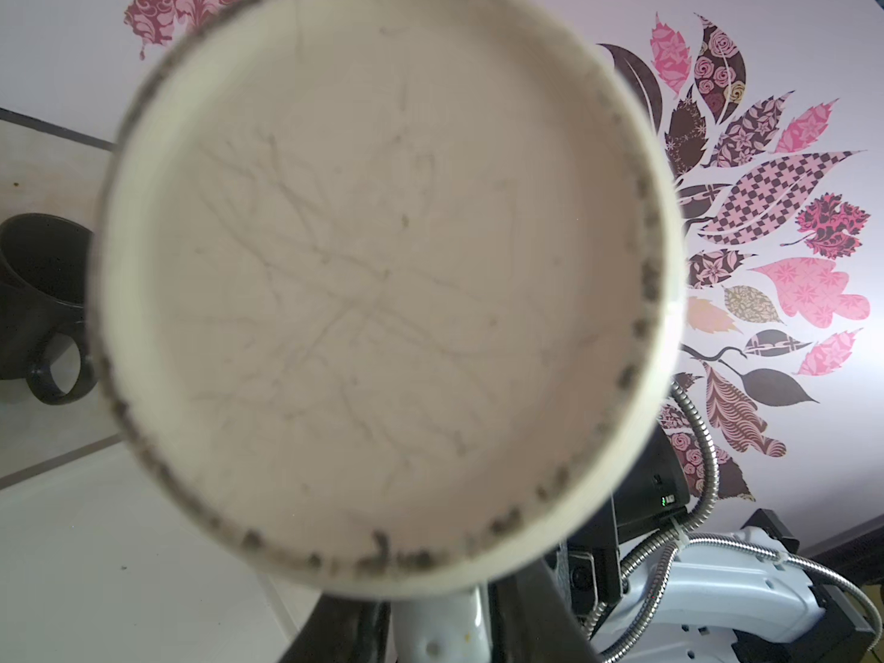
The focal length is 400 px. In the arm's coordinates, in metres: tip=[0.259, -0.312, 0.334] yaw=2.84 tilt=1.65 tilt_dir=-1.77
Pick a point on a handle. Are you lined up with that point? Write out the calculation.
Handle: pixel (39, 378)
Going straight down, the gripper lands: below the picture
Gap right in the picture ≈ -0.128 m
Gap up in the picture ≈ 0.204 m
Picture right, in the arm's axes = (cos(yaw), sin(yaw)) = (cos(2.84), sin(2.84)) = (-0.955, 0.297)
Picture up, in the arm's axes = (-sin(yaw), cos(yaw)) = (-0.297, -0.955)
Move = gap right × picture right + gap up × picture up = -0.128 × (-0.955, 0.297) + 0.204 × (-0.297, -0.955) = (0.062, -0.233) m
Target = tip + move = (0.259, -0.312) + (0.062, -0.233) = (0.321, -0.545) m
Length of the move = √(0.062² + (-0.233)²) = 0.241 m
Lined up (within 0.02 m)? 0.241 ≥ 0.02, so no
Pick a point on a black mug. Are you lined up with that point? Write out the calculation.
Black mug: pixel (30, 258)
Going straight down, the gripper lands: below the picture
Gap right in the picture ≈ -0.198 m
Gap up in the picture ≈ 0.236 m
Picture right, in the arm's axes = (cos(yaw), sin(yaw)) = (cos(2.84), sin(2.84)) = (-0.955, 0.297)
Picture up, in the arm's axes = (-sin(yaw), cos(yaw)) = (-0.297, -0.955)
Move = gap right × picture right + gap up × picture up = -0.198 × (-0.955, 0.297) + 0.236 × (-0.297, -0.955) = (0.119, -0.284) m
Target = tip + move = (0.259, -0.312) + (0.119, -0.284) = (0.378, -0.596) m
Length of the move = √(0.119² + (-0.284)²) = 0.308 m
Lined up (within 0.02 m)? 0.308 ≥ 0.02, so no
